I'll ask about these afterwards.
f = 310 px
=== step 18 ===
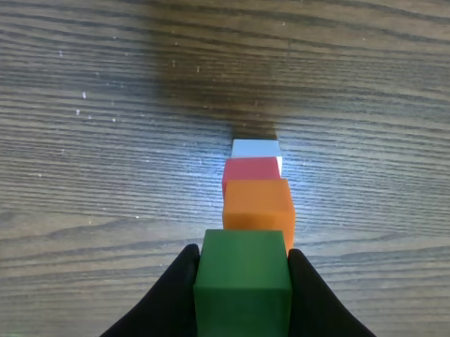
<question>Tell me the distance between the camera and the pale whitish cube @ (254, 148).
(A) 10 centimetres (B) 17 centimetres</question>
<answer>(B) 17 centimetres</answer>
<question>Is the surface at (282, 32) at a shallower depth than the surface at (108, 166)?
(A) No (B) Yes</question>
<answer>(B) Yes</answer>
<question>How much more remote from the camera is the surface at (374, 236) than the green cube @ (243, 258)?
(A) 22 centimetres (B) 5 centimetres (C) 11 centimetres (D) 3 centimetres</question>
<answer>(C) 11 centimetres</answer>
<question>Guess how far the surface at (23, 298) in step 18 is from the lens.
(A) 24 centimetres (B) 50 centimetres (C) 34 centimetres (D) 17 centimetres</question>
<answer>(A) 24 centimetres</answer>
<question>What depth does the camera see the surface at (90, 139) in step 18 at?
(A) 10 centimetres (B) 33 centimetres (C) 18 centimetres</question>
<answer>(C) 18 centimetres</answer>
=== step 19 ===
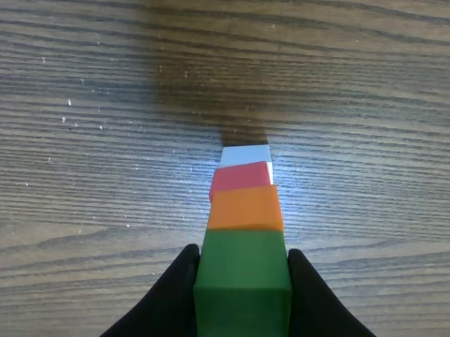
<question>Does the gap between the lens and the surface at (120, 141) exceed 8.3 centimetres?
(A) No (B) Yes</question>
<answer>(B) Yes</answer>
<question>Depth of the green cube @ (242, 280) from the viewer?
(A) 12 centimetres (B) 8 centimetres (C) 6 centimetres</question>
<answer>(B) 8 centimetres</answer>
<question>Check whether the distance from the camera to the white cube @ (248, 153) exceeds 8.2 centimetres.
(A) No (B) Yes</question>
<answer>(B) Yes</answer>
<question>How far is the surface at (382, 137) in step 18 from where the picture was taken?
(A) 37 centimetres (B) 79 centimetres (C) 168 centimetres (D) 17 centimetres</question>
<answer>(D) 17 centimetres</answer>
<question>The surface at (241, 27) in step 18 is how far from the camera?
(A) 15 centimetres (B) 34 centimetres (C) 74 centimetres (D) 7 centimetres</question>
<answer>(A) 15 centimetres</answer>
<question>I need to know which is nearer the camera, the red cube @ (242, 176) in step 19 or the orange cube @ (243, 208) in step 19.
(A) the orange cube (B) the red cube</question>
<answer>(A) the orange cube</answer>
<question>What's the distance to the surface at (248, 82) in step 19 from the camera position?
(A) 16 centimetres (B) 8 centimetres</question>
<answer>(A) 16 centimetres</answer>
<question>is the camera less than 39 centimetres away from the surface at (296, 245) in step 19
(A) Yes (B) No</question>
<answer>(A) Yes</answer>
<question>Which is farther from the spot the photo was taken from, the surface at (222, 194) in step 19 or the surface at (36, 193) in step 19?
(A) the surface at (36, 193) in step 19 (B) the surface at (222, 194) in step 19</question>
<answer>(A) the surface at (36, 193) in step 19</answer>
